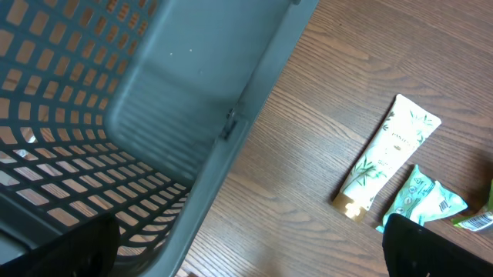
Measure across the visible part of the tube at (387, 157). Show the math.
Real size ≈ 20.8 cm
Endpoints: (350, 217), (420, 107)
Size in the image = √((420 − 350)² + (217 − 107)²) = 130 px
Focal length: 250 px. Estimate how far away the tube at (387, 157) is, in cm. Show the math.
Depth = focal length × real size / size in the image = 250 × 20.8 / 130 = 40.0 cm
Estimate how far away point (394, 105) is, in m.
0.401
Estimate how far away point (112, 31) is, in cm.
36.7
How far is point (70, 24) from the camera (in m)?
0.309
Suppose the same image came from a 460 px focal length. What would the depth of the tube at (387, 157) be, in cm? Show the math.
Depth = focal length × real size / size in the image = 460 × 20.8 / 130 = 73.6 cm
